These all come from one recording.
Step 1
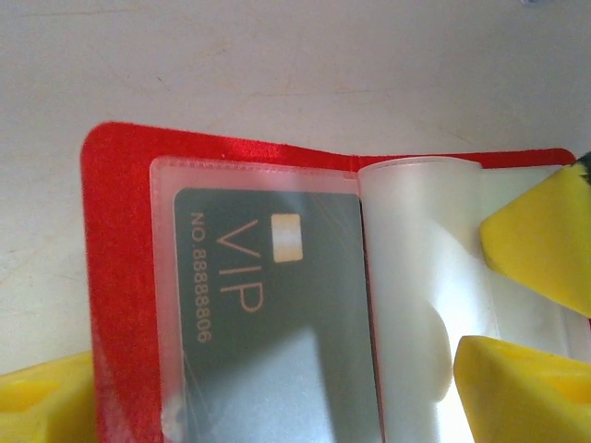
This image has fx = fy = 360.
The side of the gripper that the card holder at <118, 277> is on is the left.
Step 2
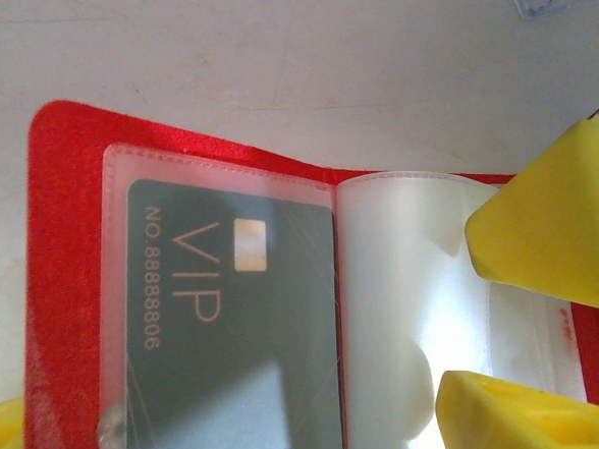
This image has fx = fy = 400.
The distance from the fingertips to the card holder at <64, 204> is 6 cm.
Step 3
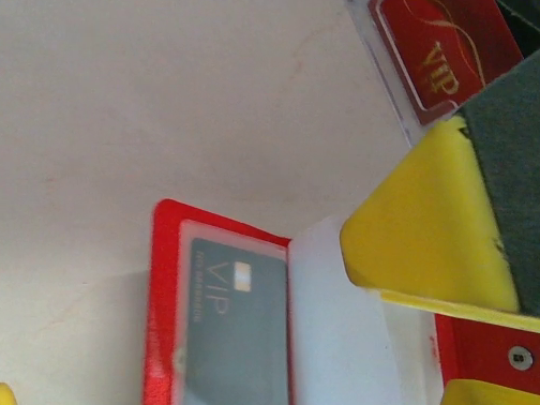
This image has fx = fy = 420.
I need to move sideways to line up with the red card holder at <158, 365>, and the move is 2 cm to the left.
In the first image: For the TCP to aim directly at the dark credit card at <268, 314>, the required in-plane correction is 1 cm to the left and 2 cm up.
